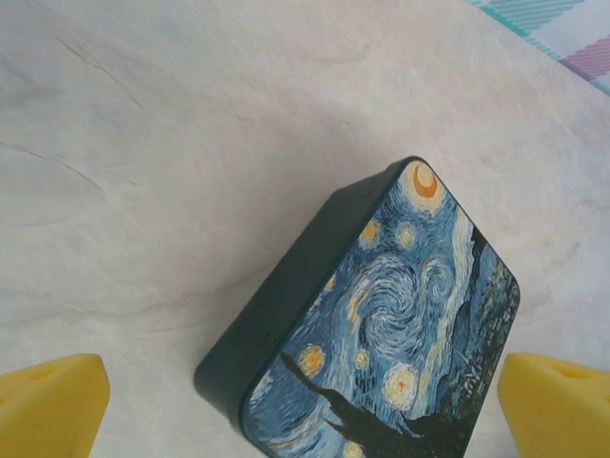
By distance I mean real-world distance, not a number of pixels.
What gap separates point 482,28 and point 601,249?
314 mm

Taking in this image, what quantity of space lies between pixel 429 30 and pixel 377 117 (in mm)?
133

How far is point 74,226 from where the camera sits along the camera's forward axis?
7.75 inches

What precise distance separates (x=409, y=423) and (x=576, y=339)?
1.124 ft

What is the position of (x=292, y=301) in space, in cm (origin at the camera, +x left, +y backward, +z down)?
(0.6, -18.7, 3.5)

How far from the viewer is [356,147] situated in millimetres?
306

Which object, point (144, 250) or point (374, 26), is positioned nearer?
point (144, 250)

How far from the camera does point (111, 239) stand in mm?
205

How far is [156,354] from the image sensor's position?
0.208 meters

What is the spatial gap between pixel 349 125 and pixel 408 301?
6.14 inches

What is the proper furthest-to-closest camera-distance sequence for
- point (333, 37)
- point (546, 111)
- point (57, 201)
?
point (546, 111), point (333, 37), point (57, 201)

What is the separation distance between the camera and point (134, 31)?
0.752 feet

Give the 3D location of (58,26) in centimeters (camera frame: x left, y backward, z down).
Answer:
(13.4, -20.8, -11.0)

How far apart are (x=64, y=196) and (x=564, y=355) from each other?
18.80 inches

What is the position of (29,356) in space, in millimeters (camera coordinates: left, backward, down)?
(129, -179, 60)

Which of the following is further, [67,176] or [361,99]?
[361,99]

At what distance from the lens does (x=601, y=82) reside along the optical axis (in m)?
0.589

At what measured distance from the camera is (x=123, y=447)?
193 millimetres

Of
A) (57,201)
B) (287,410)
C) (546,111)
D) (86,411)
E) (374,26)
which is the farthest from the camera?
(546,111)

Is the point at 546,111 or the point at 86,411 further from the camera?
the point at 546,111

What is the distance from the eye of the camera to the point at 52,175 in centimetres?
19.5

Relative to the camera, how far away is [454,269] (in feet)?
0.747

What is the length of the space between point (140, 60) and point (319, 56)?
136 millimetres
